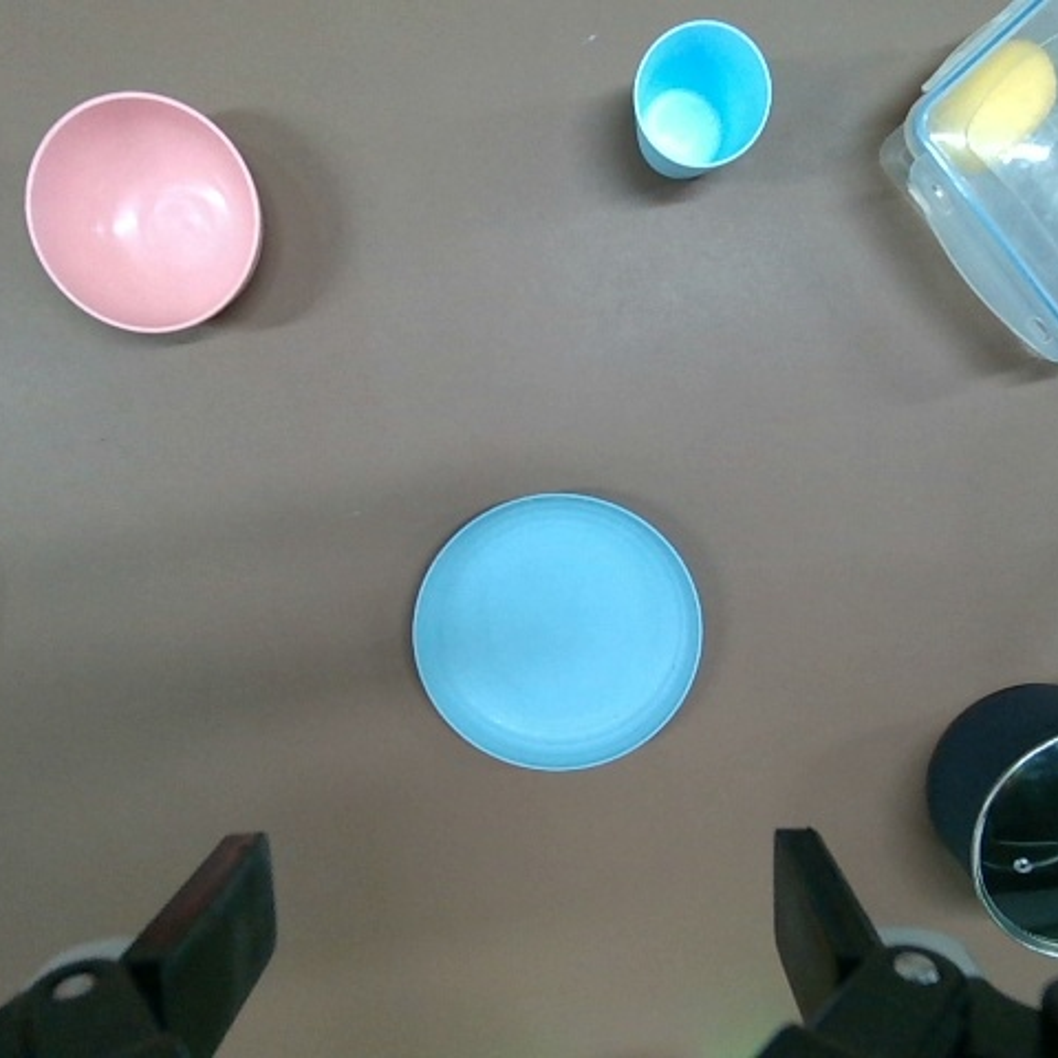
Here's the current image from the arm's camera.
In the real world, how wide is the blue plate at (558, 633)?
20.4 centimetres
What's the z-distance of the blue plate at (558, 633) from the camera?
60.6 centimetres
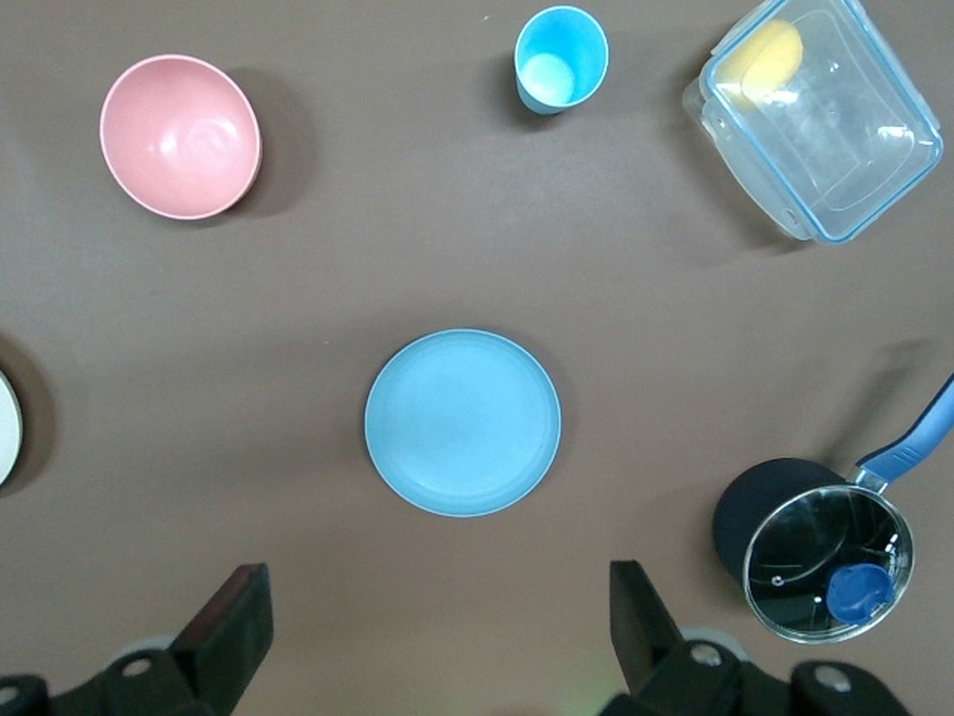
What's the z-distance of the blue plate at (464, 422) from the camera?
60.4 centimetres
